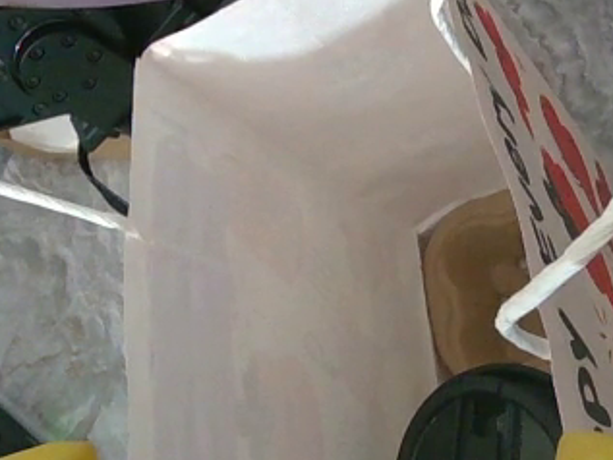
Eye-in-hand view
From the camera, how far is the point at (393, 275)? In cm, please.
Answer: About 39cm
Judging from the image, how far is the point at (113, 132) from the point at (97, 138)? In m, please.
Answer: About 0.01m
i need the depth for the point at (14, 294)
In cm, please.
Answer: About 70cm
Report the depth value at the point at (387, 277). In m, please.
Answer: About 0.38m
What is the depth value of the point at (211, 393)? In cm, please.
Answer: About 25cm
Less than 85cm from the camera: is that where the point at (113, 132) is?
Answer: Yes
